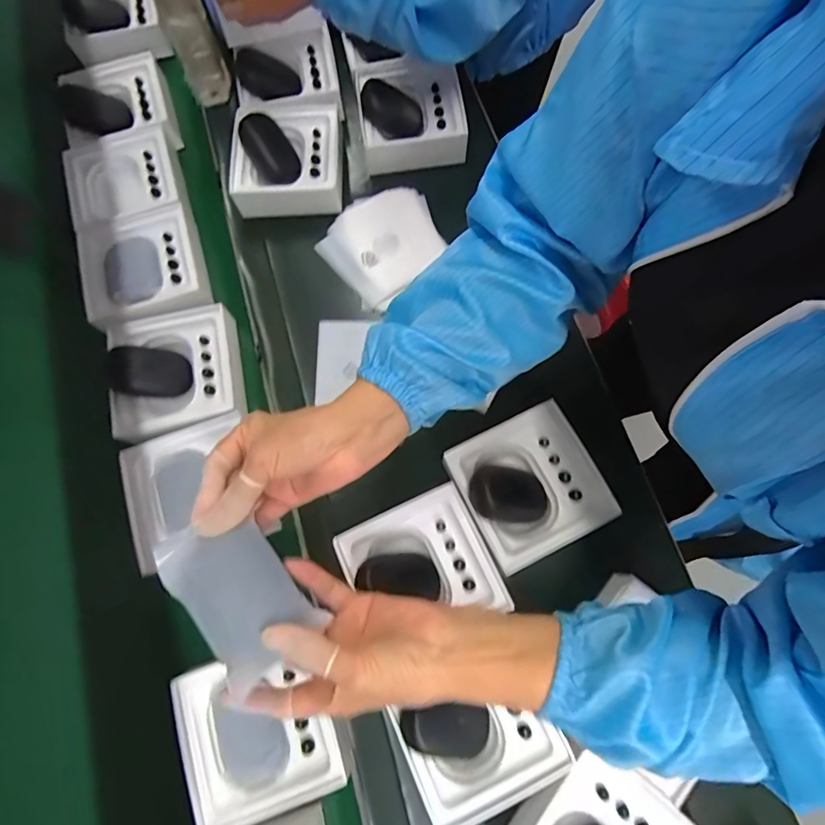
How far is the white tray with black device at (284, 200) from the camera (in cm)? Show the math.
Endpoints: (285, 106), (285, 217)
Actual size: about 14.6 cm
Size in pixels = 217 - 106 = 111 px
Focal length: about 460 px
Depth = focal length * actual size / size in pixels = 460 * 14.6 / 111 = 60.5 cm
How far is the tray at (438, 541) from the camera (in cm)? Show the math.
Endpoints: (448, 482), (511, 611)
Actual size: about 14.4 cm
Size in pixels = sqrt((511 - 448)^2 + (611 - 482)^2) = 144 px
Depth = focal length * actual size / size in pixels = 460 * 14.4 / 144 = 46.0 cm
